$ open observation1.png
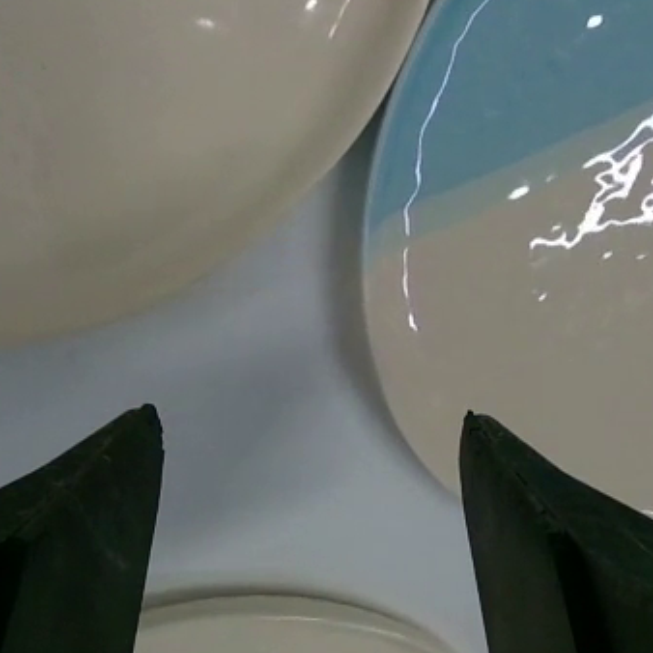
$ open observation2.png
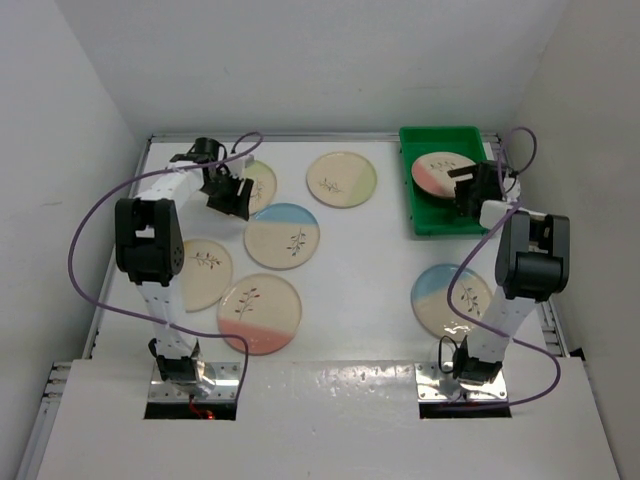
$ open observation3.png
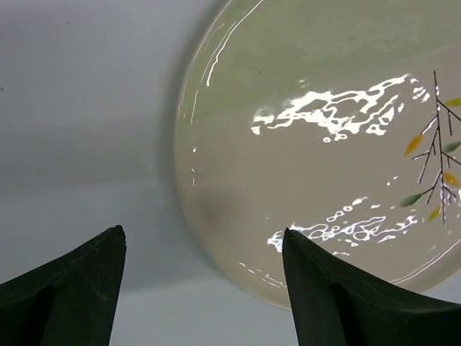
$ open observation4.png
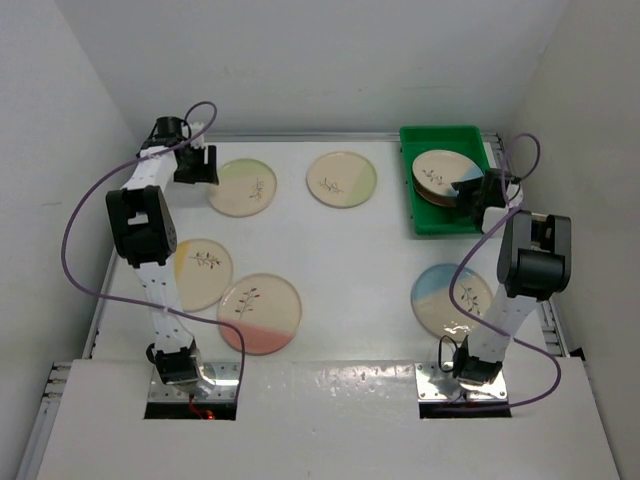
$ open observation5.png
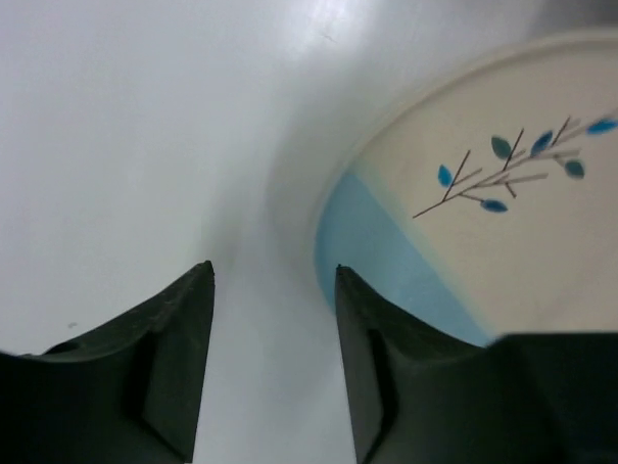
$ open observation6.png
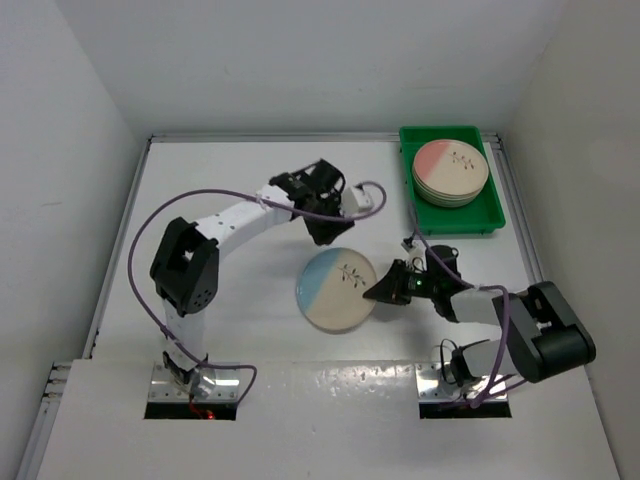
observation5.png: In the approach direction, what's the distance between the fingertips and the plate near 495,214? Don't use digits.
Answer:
Seven centimetres
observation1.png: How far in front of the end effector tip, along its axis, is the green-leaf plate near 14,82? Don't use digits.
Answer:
Six centimetres
